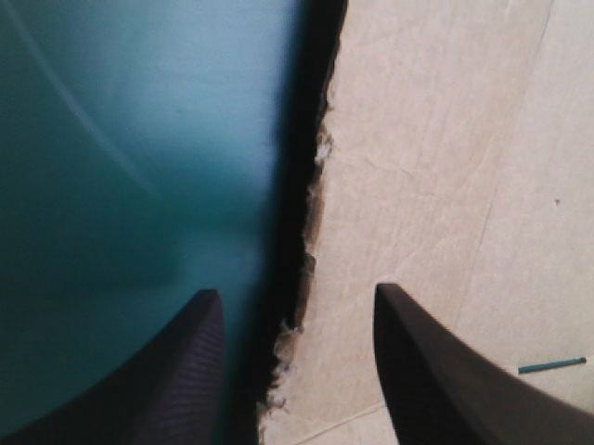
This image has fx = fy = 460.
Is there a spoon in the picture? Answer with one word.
No
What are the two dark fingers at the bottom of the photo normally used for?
They are normally used for gripping and holding objects.
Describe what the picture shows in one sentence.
Two dark, blurry gripper fingers are seen over a piece of light brown cardboard with a rough edge, next to a smooth teal surface.
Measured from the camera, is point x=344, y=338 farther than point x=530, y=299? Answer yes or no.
no
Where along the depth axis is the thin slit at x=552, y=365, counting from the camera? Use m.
I'd say 0.26 m.
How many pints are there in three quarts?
There are six pints in three quarts.
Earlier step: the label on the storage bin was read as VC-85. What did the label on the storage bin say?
The label on the storage bin said VC-85.
